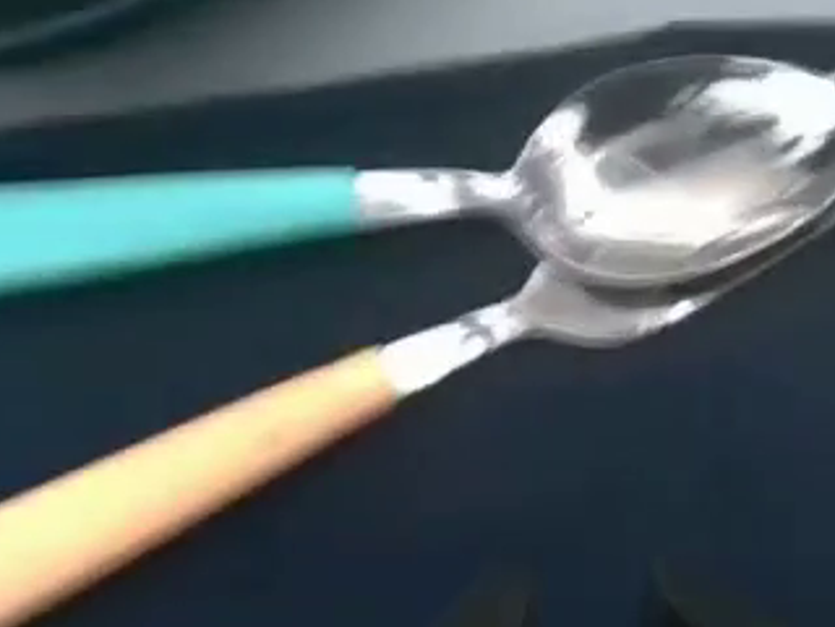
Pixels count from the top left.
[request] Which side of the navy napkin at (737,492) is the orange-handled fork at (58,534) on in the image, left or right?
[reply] left
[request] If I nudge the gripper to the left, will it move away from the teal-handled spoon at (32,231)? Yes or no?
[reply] no
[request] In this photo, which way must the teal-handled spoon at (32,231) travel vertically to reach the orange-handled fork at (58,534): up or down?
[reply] down
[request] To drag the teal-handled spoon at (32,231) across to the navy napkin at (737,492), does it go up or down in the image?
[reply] down
